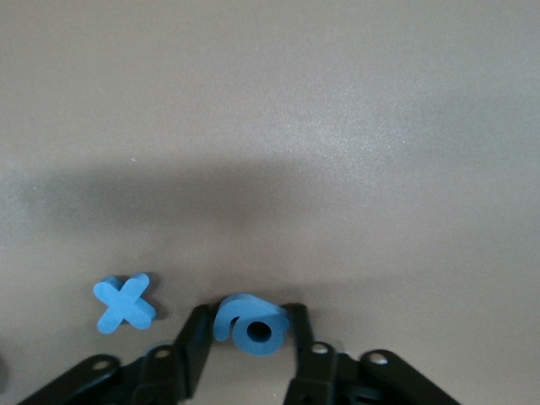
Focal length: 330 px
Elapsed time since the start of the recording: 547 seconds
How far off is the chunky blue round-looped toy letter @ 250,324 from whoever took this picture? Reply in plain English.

Seen from the camera, the chunky blue round-looped toy letter @ 250,324 lies at a depth of 15.3 cm.

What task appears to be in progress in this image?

Handling a curled blue piece

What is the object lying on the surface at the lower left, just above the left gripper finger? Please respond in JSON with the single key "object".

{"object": "blue X-shaped piece"}

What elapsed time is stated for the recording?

547 seconds

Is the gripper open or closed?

Partly open, with a piece between its fingers

